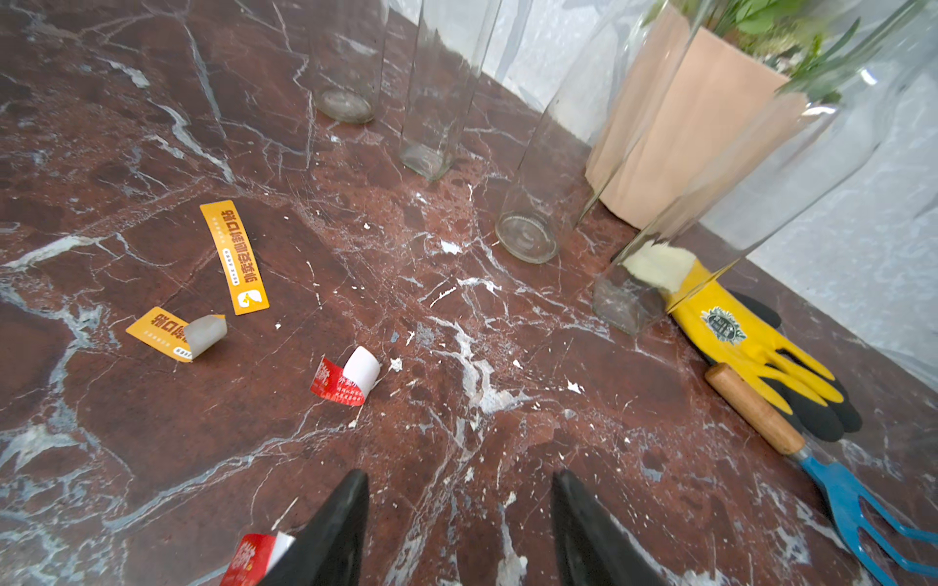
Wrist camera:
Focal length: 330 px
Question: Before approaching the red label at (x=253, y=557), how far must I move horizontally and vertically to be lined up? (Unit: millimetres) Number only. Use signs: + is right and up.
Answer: -97, -84

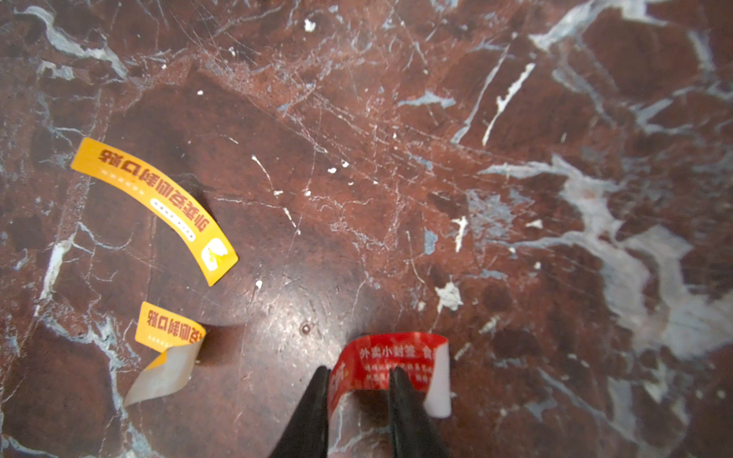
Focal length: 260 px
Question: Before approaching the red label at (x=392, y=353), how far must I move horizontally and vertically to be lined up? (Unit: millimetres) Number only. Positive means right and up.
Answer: 12, 3

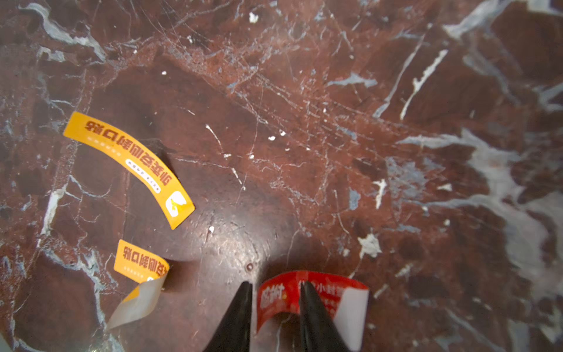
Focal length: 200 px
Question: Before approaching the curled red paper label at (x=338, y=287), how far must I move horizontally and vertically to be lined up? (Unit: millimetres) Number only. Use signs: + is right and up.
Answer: 29, 4

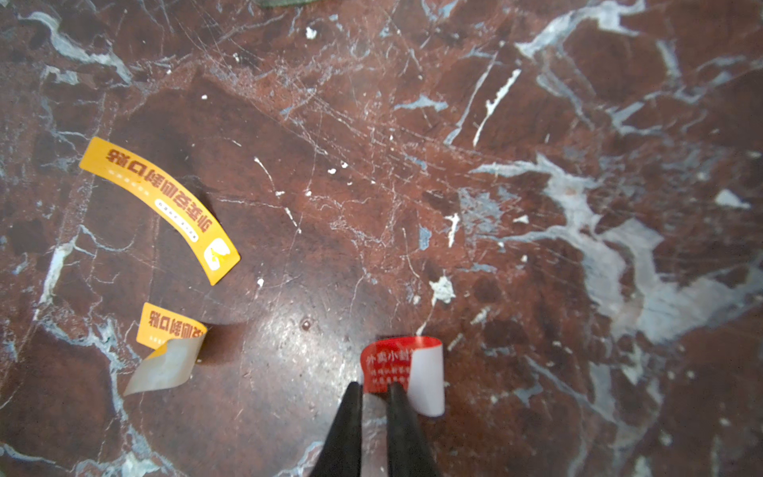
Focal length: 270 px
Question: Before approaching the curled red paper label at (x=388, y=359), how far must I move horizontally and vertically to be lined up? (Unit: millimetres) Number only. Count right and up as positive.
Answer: 5, 2

